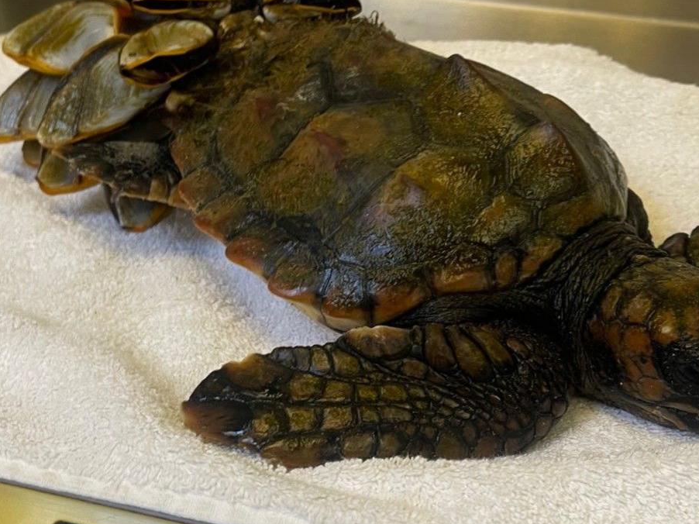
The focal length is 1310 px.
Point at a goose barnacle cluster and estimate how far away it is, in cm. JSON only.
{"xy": [150, 31], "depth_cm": 42.2}
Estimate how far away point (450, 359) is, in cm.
36.2
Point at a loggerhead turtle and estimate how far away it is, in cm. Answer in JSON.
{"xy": [421, 217], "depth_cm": 37.0}
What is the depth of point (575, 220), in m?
0.375
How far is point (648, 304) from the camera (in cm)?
35.7
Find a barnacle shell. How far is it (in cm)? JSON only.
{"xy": [94, 99], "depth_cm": 43.1}
